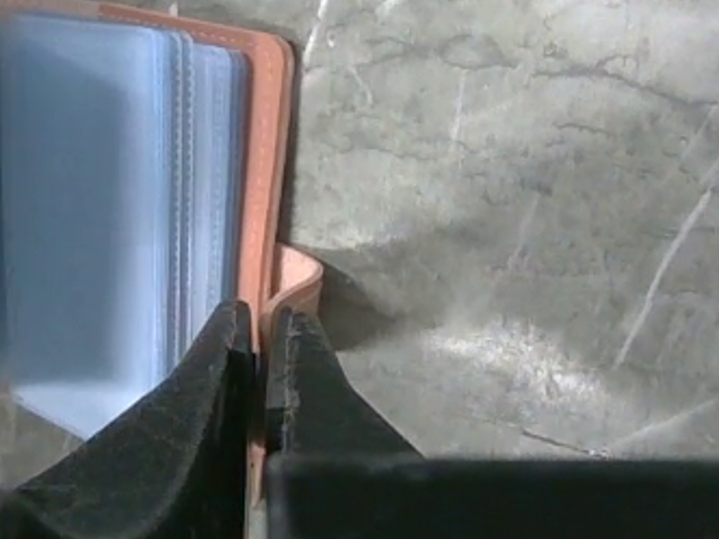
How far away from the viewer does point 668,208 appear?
14.1 centimetres

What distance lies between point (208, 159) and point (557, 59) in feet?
0.240

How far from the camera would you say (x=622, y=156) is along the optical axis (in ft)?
0.470

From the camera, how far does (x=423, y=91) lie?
0.162 metres

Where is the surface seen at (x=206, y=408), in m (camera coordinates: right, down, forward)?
(-0.016, 0.015, 0.100)

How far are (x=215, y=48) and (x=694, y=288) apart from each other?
9.8 cm

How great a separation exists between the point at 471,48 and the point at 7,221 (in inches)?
4.47

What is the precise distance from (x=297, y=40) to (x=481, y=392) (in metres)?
0.074

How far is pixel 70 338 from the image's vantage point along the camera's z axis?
211mm

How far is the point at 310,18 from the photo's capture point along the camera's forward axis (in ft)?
0.568

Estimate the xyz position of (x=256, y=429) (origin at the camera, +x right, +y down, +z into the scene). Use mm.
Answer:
(-13, 19, 114)

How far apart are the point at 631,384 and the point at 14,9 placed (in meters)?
0.146

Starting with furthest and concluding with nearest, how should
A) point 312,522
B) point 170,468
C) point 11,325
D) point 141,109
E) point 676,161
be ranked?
1. point 11,325
2. point 141,109
3. point 676,161
4. point 170,468
5. point 312,522

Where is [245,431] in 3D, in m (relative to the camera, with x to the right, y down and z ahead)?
(-0.013, 0.019, 0.110)

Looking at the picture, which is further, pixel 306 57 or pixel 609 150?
pixel 306 57

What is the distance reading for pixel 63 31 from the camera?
189mm

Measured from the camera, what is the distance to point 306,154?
0.181m

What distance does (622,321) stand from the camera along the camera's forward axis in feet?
0.490

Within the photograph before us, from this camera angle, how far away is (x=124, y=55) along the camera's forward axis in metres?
0.184

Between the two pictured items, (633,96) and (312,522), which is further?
(633,96)

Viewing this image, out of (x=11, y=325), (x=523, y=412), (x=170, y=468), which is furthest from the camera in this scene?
(x=11, y=325)

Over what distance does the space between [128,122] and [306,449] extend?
11.7 cm

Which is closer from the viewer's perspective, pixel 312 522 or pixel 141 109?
pixel 312 522
